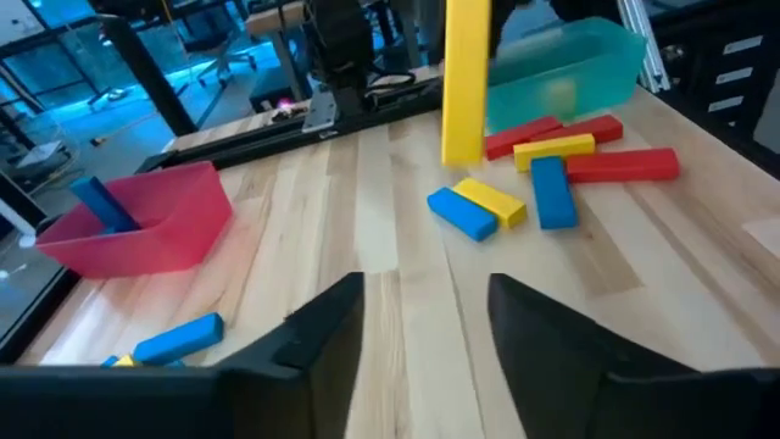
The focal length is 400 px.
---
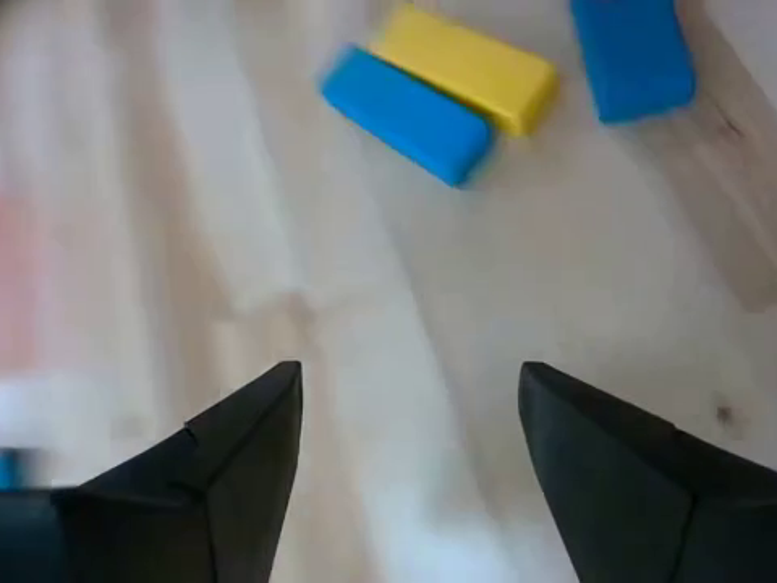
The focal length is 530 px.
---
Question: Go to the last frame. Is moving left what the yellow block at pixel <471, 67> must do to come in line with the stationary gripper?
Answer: yes

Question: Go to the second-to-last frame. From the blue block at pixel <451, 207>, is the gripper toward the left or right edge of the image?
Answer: left

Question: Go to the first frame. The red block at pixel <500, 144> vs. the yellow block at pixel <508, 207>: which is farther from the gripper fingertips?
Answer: red block

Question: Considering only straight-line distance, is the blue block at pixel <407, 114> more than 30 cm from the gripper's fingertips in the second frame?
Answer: no

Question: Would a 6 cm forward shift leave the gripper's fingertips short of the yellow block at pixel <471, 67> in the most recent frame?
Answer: yes

